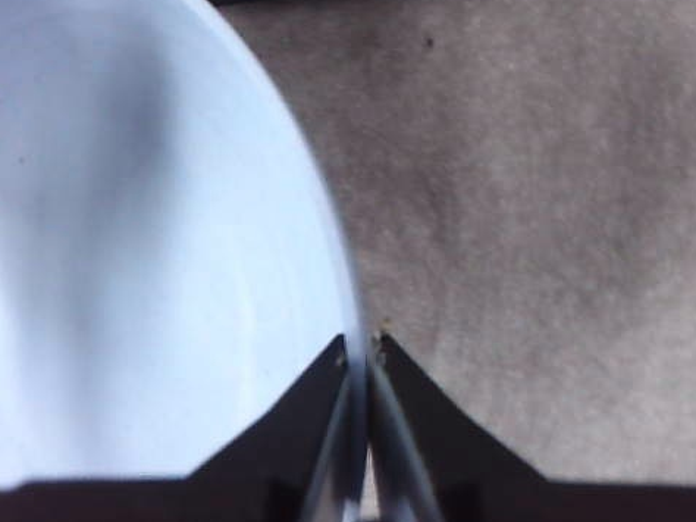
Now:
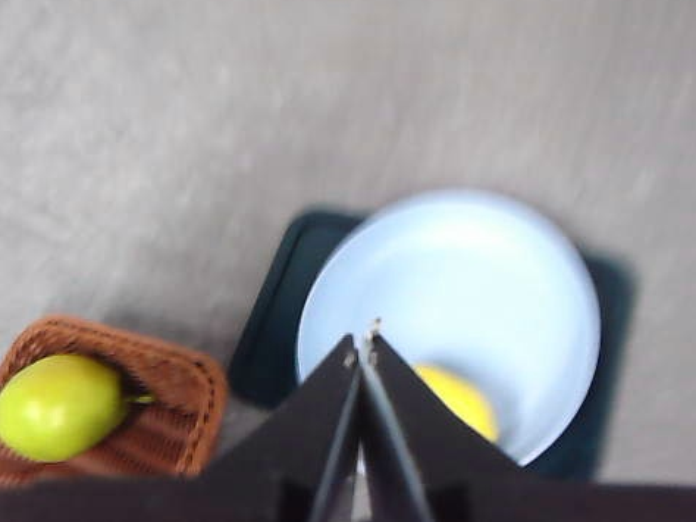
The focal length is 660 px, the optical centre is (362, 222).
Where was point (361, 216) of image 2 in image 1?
out of view
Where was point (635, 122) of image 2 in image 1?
out of view
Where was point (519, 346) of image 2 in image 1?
out of view
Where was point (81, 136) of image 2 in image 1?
out of view
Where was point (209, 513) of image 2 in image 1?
on the gripper
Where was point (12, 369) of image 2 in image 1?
out of view
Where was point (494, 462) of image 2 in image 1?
on the gripper
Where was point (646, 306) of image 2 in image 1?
out of view
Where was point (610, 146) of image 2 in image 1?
out of view
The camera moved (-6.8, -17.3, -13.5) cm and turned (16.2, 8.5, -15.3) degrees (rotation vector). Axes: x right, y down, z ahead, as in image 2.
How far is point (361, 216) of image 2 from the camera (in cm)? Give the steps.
Match in image 1: out of view, so can't triangulate
Depth by eye ≈ 52.6 cm
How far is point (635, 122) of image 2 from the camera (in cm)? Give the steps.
Match in image 1: out of view, so can't triangulate
Depth by eye ≈ 49.1 cm
